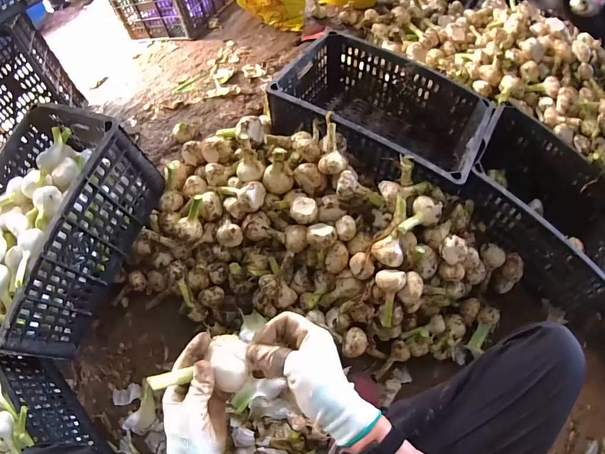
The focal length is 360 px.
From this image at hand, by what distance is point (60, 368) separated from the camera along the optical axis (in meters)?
0.65

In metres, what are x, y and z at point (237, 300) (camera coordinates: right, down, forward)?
(-0.134, 0.151, 0.720)

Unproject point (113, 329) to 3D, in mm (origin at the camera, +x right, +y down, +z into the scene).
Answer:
(-421, 223, 701)

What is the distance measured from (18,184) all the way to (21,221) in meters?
0.09

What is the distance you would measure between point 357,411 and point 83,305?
21.44 inches

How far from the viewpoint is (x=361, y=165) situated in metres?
0.75

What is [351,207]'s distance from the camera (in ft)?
2.23

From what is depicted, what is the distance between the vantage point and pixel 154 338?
72.4cm

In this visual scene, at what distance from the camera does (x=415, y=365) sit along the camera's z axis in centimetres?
67.3

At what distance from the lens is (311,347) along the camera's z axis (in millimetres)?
346

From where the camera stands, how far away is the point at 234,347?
1.151ft

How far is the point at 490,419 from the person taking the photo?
0.31m

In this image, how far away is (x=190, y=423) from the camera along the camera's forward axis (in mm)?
300

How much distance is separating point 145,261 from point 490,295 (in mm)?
776

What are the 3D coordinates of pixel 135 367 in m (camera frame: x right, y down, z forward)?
(-0.371, 0.310, 0.697)
